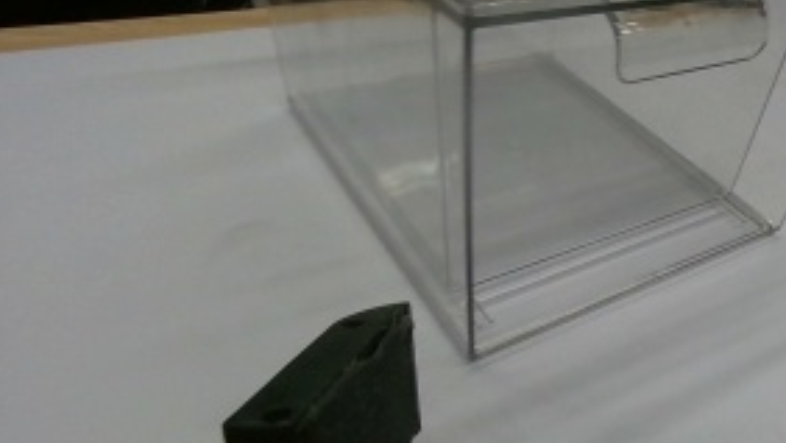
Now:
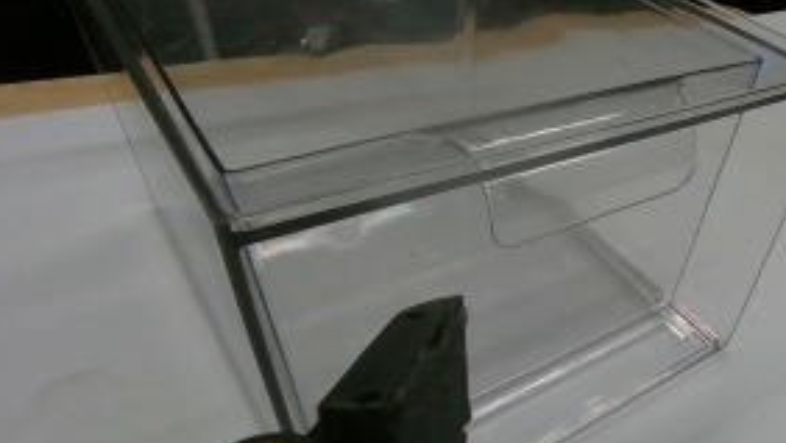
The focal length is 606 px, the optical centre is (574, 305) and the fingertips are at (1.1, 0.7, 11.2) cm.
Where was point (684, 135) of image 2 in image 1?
[763, 5]
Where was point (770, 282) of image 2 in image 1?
out of view
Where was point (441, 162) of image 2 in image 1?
out of view
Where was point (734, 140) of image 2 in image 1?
out of view
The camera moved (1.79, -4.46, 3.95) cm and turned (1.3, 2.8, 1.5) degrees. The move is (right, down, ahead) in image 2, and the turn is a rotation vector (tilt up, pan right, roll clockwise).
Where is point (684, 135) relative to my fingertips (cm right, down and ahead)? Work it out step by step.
In image 1: (763, 5)
Lens distortion: small
With the camera's turn undone = (763, 5) rotated by (-1.3, -2.8, -1.5) degrees = (722, 21)
Shift in y = 21 - 135 = -114 px
Pixels from centre = 21 - 305 = -284 px
Depth = (focal length * move down - pixels from centre * move ahead) / shift = (606 * (-4.46) - (-284) * 3.95) / (-114) = (-2702.76 - (-1121.8)) / (-114) = -1580.96 / (-114) = 13.9 cm
Right of the camera = (x - centre x) * depth / focal length = (684 - 574) * 13.9 / 606 = 2.5 cm
Down from the camera = (y - centre y) * depth / focal length = (135 - 305) * 13.9 / 606 = -3.9 cm
From the fingertips = (right, down, depth) - fingertips = (2.5, -3.9, 13.9) - (1.1, 0.7, 11.2) = (1.4, -4.6, 2.7) cm
Is that point where the fingertips would close? no
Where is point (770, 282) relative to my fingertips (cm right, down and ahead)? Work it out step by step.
In image 1: out of view, so can't triangulate
Depth by eye: about 26.9 cm
Right of the camera = (x - centre x) * depth / focal length = (770 - 574) * 26.9 / 606 = 8.7 cm
Down from the camera = (y - centre y) * depth / focal length = (282 - 305) * 26.9 / 606 = -1.0 cm
From the fingertips = (right, down, depth) - fingertips = (8.7, -1.0, 26.9) - (1.1, 0.7, 11.2) = (7.6, -1.7, 15.7) cm
Is that point where the fingertips would close? no
